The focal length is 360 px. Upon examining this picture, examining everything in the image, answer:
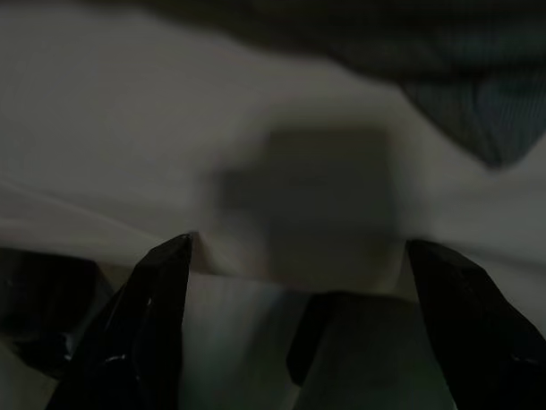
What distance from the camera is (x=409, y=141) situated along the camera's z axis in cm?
9.8

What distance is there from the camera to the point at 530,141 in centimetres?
8.7

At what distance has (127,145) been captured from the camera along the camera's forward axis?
0.11 m

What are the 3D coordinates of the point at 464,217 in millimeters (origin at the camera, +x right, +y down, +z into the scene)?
(56, 4, 105)

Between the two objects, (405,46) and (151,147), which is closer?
(405,46)

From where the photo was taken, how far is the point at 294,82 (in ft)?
0.32

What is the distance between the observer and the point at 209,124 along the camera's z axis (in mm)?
106

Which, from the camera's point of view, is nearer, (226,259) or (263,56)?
(263,56)

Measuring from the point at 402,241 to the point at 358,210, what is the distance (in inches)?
0.65

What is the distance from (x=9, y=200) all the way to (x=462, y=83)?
150mm

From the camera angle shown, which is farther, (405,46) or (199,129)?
(199,129)

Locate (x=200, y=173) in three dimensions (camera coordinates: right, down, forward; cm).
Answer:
(-2.3, -1.0, 11.3)

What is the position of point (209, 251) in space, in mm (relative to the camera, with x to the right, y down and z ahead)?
(-22, 16, 126)

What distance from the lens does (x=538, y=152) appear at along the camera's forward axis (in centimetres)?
9.0

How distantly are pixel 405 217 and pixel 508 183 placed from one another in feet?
0.09

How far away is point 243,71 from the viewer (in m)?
0.10

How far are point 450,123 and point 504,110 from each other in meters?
0.01

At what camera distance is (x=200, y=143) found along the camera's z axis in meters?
0.11

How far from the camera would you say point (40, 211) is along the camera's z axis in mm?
134

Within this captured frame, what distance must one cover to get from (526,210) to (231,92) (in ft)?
0.29
